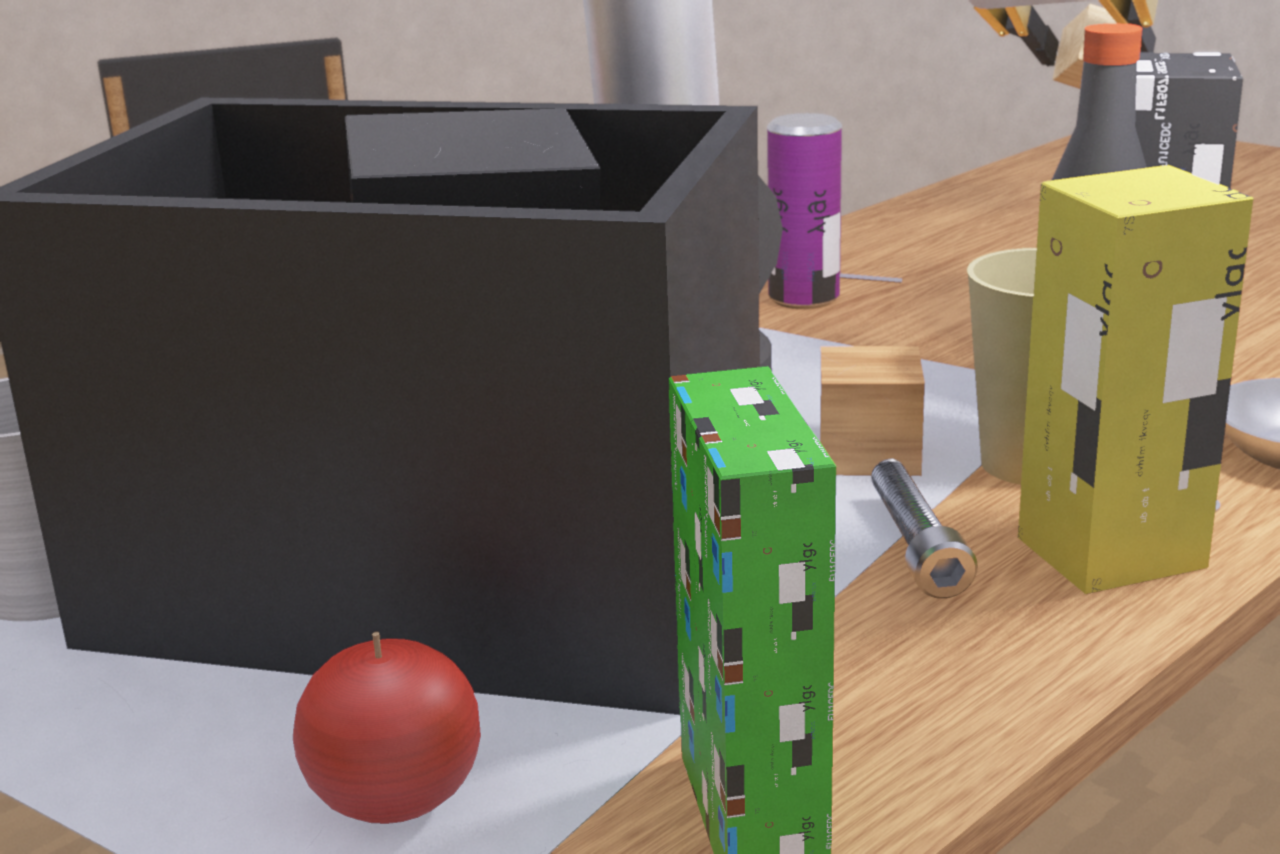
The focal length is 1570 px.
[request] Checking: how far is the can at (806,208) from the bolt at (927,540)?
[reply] 416 mm
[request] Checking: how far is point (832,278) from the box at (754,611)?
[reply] 649 mm
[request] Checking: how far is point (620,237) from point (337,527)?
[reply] 190 mm
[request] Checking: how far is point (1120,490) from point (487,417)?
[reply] 308 mm
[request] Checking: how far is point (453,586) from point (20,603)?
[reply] 241 mm
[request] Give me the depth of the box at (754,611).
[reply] 524 mm
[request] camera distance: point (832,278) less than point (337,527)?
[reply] No
